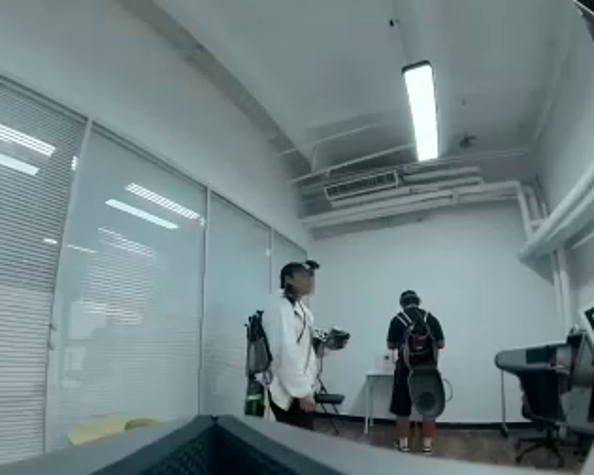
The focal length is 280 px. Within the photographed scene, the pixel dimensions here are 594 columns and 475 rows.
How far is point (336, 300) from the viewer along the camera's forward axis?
4.001 meters

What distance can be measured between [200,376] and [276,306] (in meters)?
0.794

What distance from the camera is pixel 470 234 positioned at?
365.1cm

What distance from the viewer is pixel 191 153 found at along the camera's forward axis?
219.1 centimetres

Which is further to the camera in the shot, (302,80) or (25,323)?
(302,80)

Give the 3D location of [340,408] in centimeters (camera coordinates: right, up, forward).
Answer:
(67.6, -220.7, 349.2)

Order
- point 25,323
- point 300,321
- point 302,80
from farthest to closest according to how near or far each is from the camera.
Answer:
point 302,80 > point 300,321 > point 25,323

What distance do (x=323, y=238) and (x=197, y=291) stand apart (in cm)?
269.4

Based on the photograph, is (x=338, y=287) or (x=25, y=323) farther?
(x=338, y=287)

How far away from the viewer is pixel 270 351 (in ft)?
5.445

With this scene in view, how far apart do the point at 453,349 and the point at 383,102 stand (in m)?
2.893

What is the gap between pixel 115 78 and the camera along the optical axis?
1.587 metres

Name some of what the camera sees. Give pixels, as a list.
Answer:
- black swivel office chair (540,413)

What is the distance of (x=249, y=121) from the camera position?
3.283m

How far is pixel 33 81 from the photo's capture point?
3.363 feet

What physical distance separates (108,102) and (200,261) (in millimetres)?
1314

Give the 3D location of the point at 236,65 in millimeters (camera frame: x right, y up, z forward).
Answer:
(-452, 1546, 2338)

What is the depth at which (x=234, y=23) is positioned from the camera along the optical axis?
2.063m
